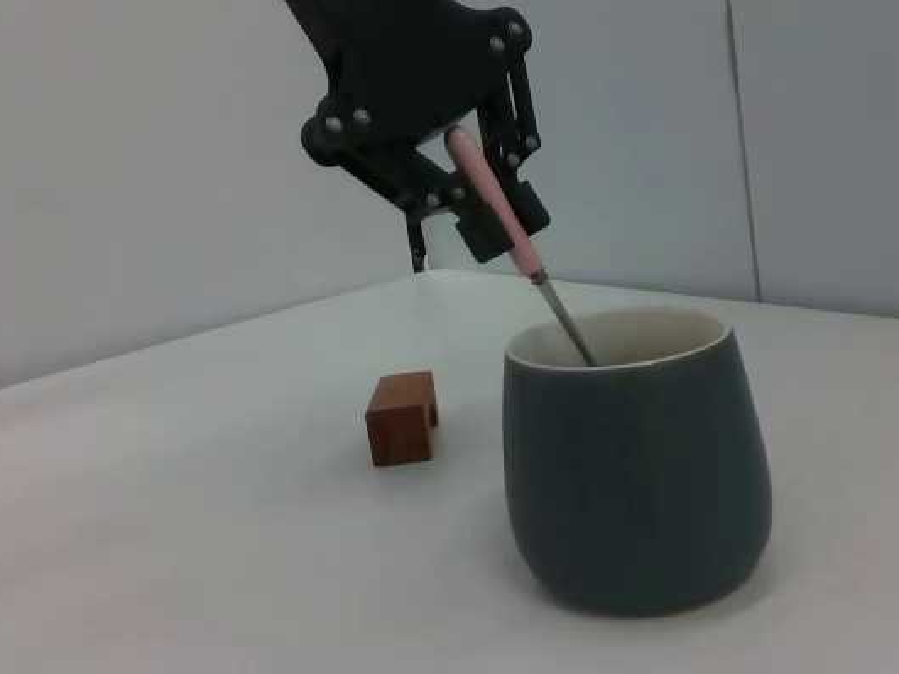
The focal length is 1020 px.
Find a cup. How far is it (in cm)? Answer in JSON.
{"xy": [637, 480], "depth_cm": 34.6}
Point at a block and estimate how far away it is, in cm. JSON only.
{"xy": [401, 416], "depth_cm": 54.3}
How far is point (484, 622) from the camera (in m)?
0.37
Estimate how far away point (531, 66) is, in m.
0.87
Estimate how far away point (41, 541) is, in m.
0.51
